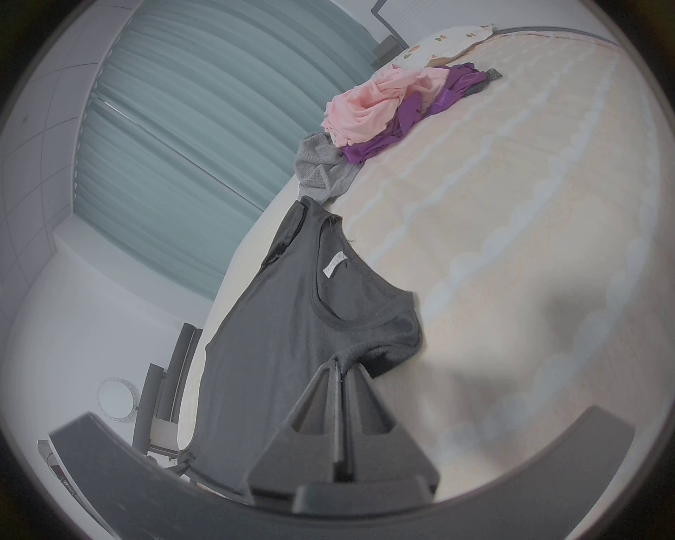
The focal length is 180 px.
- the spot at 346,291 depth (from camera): 17.4 centimeters
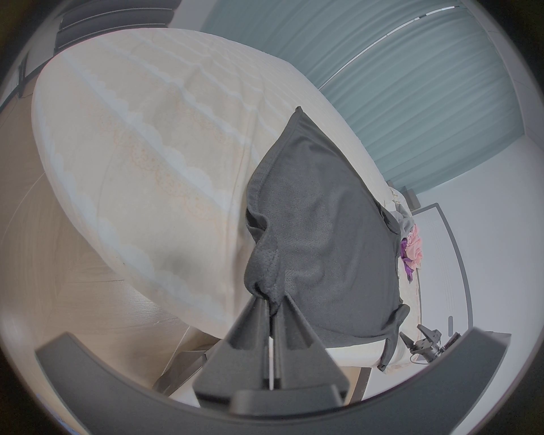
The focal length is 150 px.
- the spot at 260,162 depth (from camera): 16.0 centimeters
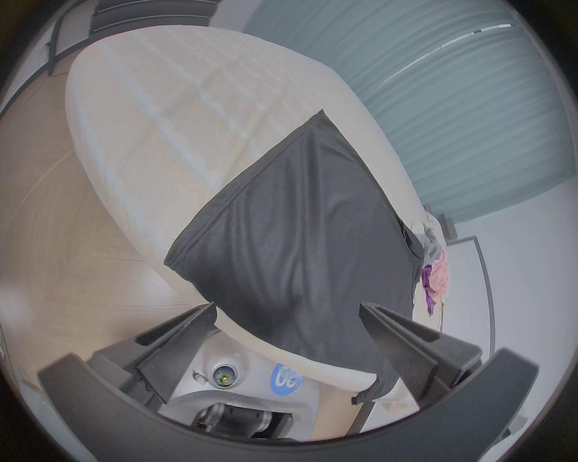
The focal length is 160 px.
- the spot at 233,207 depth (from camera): 14.7 centimeters
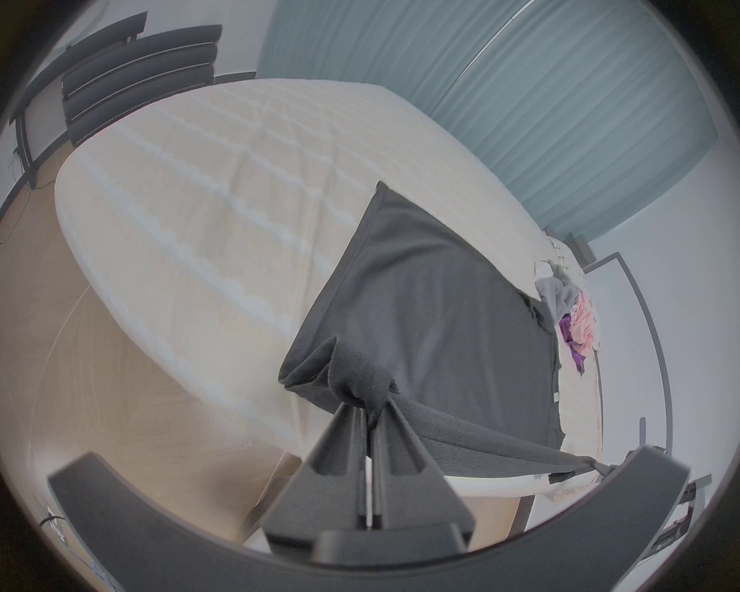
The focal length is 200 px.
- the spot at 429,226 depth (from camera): 31.1 centimeters
